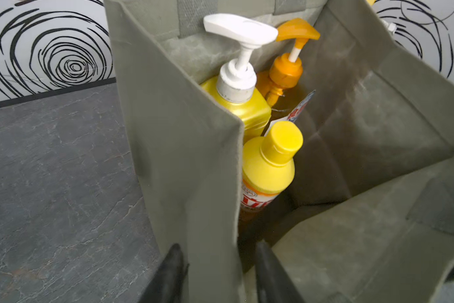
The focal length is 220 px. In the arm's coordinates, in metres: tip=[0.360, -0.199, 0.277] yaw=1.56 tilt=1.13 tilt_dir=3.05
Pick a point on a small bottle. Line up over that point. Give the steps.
Small bottle: at (230, 88)
Spot straight below the gripper: (185, 289)
Error right in the image ≈ 0.016 m
Error up in the image ≈ 0.126 m
Image right, in the arm's axes = (cos(yaw), sin(yaw)) = (cos(1.56), sin(1.56)) = (0.011, 1.000)
Image up, in the arm's axes = (-sin(yaw), cos(yaw)) = (-1.000, 0.011)
Move = error right * image right + error up * image up = 0.016 * (0.011, 1.000) + 0.126 * (-1.000, 0.011) = (-0.126, 0.017) m
New position = tip + move = (0.360, -0.199) + (-0.126, 0.017) = (0.234, -0.182) m
Length of the move = sqrt((-0.126)^2 + 0.017^2) = 0.127 m
Already lined up (within 0.02 m)? 0.127 >= 0.02, so no
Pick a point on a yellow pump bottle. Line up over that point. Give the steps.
Yellow pump bottle: at (276, 81)
Spot straight below the gripper: (185, 289)
Error right in the image ≈ 0.080 m
Error up in the image ≈ 0.179 m
Image right, in the arm's axes = (cos(yaw), sin(yaw)) = (cos(1.56), sin(1.56)) = (0.011, 1.000)
Image up, in the arm's axes = (-sin(yaw), cos(yaw)) = (-1.000, 0.011)
Move = error right * image right + error up * image up = 0.080 * (0.011, 1.000) + 0.179 * (-1.000, 0.011) = (-0.178, 0.082) m
New position = tip + move = (0.360, -0.199) + (-0.178, 0.082) = (0.182, -0.117) m
Length of the move = sqrt((-0.178)^2 + 0.082^2) = 0.196 m
Already lined up (within 0.02 m)? 0.196 >= 0.02, so no
